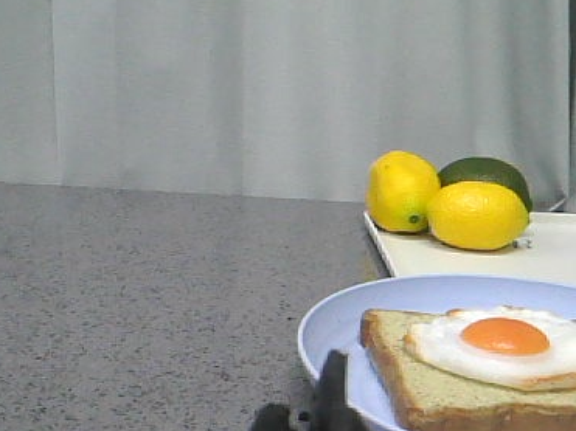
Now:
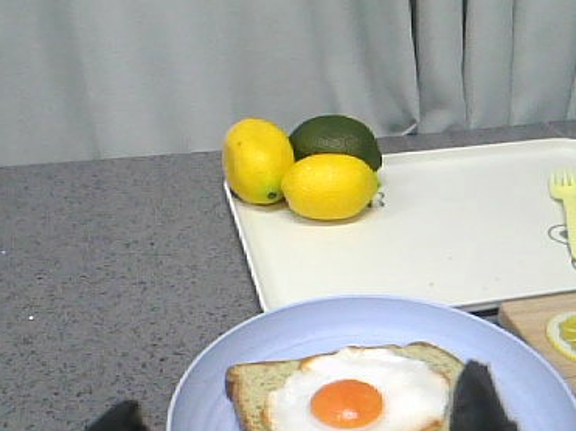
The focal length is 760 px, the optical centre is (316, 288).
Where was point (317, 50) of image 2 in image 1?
[469, 112]
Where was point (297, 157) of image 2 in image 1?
[444, 186]
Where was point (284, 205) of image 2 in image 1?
[426, 233]
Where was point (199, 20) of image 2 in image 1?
[358, 70]
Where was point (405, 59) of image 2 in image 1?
[559, 129]
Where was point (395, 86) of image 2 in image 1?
[545, 157]
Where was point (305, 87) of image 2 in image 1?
[452, 149]
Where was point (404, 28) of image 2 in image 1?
[561, 97]
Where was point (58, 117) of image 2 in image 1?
[210, 148]
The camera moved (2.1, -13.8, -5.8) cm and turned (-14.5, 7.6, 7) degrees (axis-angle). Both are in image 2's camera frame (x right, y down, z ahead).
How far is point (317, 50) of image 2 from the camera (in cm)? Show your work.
In image 1: (469, 112)
Lens distortion: small
Corrected for the turn = (469, 112) rotated by (14.5, -7.6, -7) degrees = (339, -116)
Shift in y = -116 - 50 = -166 px
Pixels from centre = -116 - 288 = -404 px
Depth = (focal length × move down - pixels from centre × move ahead) / shift = (760 × (-13.8) - (-404) × (-5.8)) / (-166) = (-10488 - 2343.2) / (-166) = -12831.2 / (-166) = 77.3 cm
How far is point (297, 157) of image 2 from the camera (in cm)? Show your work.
In image 1: (444, 186)
Lens distortion: small
Corrected for the turn = (444, 186) rotated by (14.5, -7.6, -7) degrees = (321, -28)
Shift in y = -28 - 157 = -185 px
Pixels from centre = -28 - 288 = -316 px
Depth = (focal length × move down - pixels from centre × move ahead) / shift = (760 × (-13.8) - (-316) × (-5.8)) / (-185) = (-10488 - 1832.8) / (-185) = -12320.8 / (-185) = 66.6 cm
